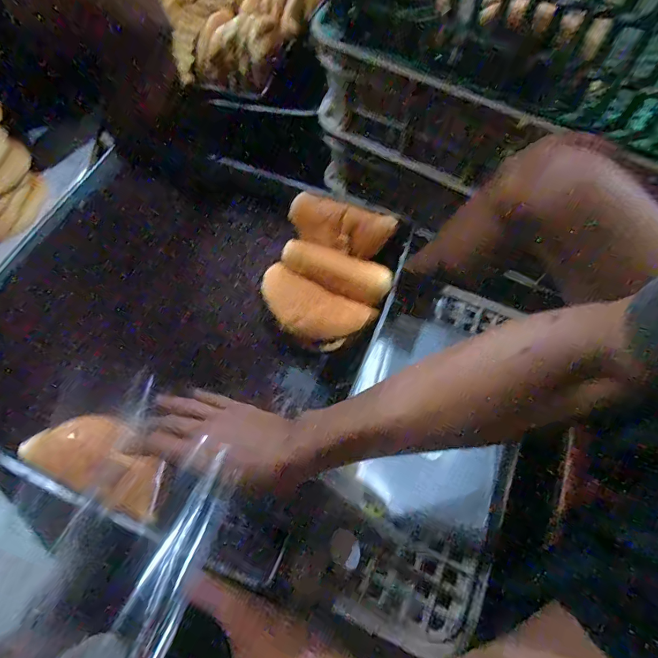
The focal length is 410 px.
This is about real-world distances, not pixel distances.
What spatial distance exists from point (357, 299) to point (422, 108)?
25.0 cm

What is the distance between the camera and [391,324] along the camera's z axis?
530 mm

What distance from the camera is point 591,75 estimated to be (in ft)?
1.27

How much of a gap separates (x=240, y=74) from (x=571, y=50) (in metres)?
0.53

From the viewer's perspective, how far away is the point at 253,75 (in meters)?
0.70

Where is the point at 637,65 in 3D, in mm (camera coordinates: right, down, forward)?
(272, -232, 357)

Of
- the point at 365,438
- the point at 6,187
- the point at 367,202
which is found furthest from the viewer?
the point at 367,202

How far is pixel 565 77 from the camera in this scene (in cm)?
39.9

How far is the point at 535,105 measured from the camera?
0.43 m

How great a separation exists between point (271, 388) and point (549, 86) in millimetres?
444

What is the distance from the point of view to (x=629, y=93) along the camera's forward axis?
0.38 metres

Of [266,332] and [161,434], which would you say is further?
[266,332]

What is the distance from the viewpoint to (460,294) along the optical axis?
559mm

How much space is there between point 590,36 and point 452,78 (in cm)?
13.9

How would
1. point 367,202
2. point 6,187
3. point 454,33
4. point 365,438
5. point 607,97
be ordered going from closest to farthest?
1. point 365,438
2. point 607,97
3. point 454,33
4. point 6,187
5. point 367,202

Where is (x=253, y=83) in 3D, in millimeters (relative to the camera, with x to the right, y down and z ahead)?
(-131, -426, 703)

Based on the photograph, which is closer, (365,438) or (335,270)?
(365,438)

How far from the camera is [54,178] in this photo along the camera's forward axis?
0.57 m

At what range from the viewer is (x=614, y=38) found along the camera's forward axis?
1.140 feet

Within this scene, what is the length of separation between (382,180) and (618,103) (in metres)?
0.32

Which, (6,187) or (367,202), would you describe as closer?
(6,187)

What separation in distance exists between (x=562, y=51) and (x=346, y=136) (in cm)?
30.0

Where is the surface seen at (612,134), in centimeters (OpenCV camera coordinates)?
(29.2, -20.0, 41.8)
